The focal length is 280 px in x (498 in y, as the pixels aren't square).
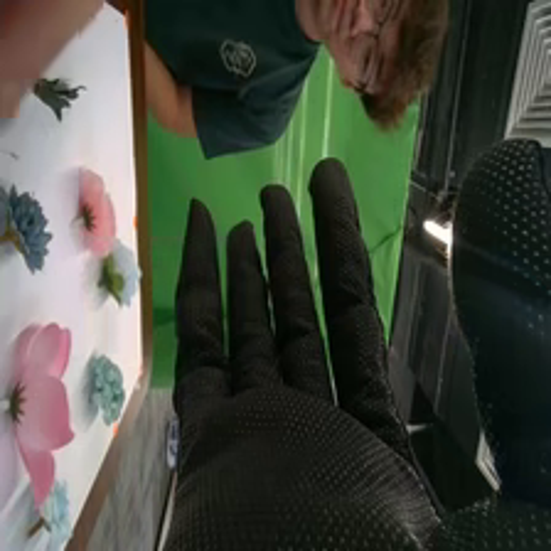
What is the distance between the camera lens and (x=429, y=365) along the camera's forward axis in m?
2.134

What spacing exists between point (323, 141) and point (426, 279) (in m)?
1.293

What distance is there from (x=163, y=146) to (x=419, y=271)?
1.917 metres

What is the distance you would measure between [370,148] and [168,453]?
254.4 cm

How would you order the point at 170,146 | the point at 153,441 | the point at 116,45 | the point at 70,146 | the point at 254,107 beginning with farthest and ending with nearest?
the point at 153,441 → the point at 170,146 → the point at 254,107 → the point at 116,45 → the point at 70,146

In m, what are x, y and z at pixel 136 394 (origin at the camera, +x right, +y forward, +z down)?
(-0.213, 0.415, 0.103)

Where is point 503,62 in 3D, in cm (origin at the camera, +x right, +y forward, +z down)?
(133.7, 163.7, -70.5)

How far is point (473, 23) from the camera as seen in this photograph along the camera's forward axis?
179.2 centimetres

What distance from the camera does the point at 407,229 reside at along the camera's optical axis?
91.72 inches

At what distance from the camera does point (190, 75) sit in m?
0.661

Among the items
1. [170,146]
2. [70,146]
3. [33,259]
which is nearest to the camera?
[33,259]

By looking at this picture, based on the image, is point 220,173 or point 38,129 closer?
point 38,129

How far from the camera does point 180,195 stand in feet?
4.214

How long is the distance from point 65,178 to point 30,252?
78 millimetres

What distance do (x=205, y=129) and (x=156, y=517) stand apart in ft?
8.035

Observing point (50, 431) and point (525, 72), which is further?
point (525, 72)

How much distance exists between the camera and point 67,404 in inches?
7.56

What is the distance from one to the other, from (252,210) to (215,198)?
0.175 m

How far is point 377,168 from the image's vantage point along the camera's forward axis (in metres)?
1.318

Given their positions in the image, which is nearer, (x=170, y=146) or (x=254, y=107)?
(x=254, y=107)

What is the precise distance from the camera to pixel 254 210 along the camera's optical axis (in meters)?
1.326

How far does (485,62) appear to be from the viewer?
172.9cm

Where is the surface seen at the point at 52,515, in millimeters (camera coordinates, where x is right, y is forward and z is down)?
(-178, 218, 107)
